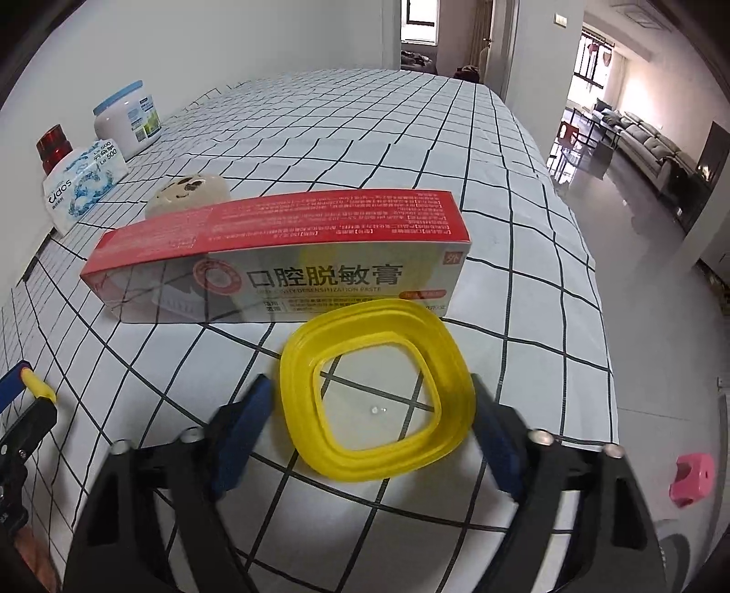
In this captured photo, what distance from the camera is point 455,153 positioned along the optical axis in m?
0.251

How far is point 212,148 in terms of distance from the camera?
11.31 inches

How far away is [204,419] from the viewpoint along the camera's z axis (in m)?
0.112

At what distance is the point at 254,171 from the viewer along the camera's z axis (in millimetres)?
234

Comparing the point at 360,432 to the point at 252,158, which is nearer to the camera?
the point at 360,432

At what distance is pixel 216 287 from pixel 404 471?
4.49 inches

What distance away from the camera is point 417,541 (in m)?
0.084

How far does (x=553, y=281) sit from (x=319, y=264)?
14.8cm

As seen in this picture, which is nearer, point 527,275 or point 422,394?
point 422,394

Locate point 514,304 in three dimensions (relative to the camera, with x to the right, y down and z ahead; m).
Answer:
(0.085, -0.004, 0.144)

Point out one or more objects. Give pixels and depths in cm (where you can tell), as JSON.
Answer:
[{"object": "toothpaste box", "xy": [283, 260], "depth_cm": 10.5}, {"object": "yellow ring", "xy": [376, 394]}]

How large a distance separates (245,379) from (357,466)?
2.62 inches

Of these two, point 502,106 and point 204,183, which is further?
point 502,106

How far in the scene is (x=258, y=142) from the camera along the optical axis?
0.281 meters

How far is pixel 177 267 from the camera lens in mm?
104

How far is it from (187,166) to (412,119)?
0.983 ft

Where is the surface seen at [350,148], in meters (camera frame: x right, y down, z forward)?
(-0.016, -0.167, 0.252)

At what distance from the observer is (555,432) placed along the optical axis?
10.4 centimetres
